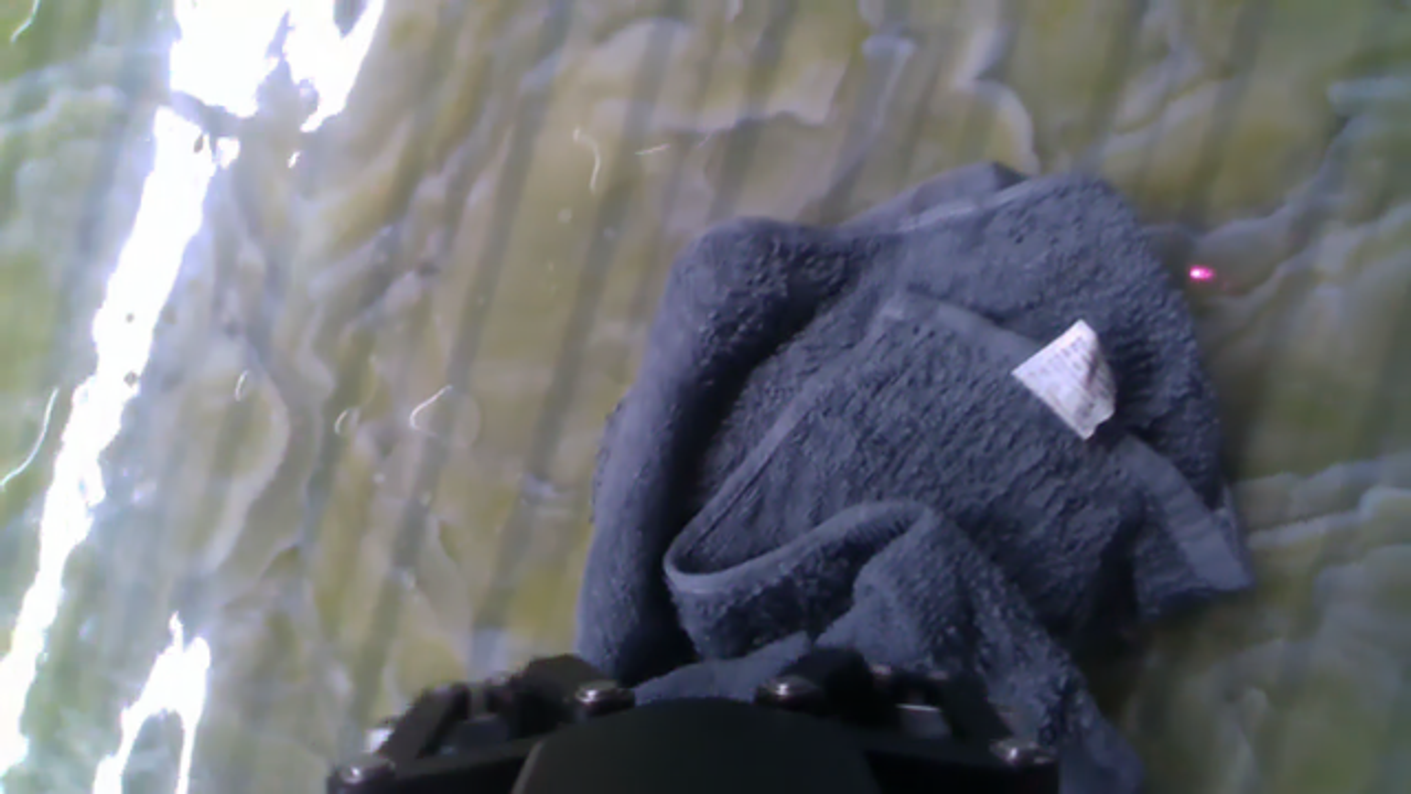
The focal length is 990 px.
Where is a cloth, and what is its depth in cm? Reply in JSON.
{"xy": [854, 499], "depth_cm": 31.1}
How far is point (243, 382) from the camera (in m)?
0.39
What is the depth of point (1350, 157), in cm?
34.5
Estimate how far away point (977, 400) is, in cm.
31.2
